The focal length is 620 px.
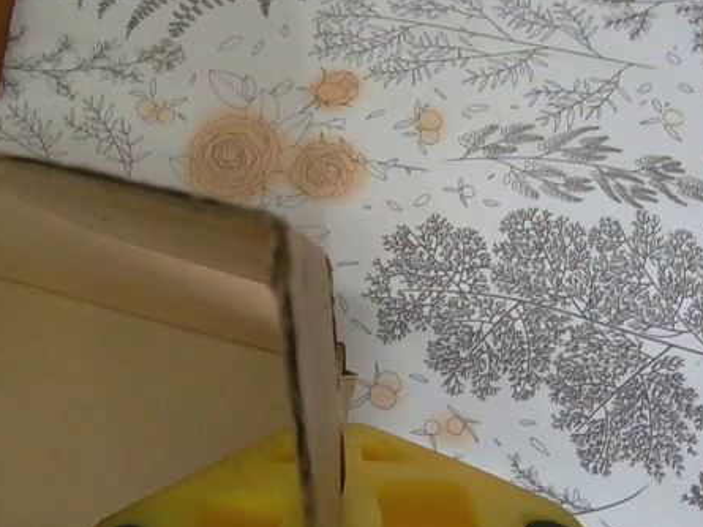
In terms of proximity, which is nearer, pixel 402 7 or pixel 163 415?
pixel 163 415

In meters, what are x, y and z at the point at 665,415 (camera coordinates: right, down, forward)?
(0.123, 0.060, 0.251)

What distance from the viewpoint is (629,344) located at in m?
0.26

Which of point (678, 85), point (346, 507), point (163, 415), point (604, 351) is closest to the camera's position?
point (346, 507)

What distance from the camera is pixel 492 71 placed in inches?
11.00

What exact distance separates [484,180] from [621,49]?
9.2 cm

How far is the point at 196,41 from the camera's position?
0.28 m

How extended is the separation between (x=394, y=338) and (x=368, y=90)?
11.2 cm

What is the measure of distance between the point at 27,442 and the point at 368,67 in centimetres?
21.1

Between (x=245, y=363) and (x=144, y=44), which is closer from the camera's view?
(x=245, y=363)

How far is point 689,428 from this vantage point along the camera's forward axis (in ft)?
0.82

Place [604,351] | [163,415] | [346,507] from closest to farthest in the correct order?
[346,507] < [163,415] < [604,351]

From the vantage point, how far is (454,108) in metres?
0.28

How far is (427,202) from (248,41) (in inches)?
4.49

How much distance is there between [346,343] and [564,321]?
9.0cm

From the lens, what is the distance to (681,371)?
0.25 meters

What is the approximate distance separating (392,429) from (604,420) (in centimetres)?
8.3

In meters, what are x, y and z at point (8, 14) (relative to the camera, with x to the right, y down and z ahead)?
(-0.167, -0.121, 0.283)

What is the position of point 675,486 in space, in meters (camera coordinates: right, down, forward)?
(0.124, 0.085, 0.246)

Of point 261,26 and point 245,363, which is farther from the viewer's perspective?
point 261,26

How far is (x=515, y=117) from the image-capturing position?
0.903 feet

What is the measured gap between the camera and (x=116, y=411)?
0.754ft

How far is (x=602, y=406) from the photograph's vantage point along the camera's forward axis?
0.25 meters
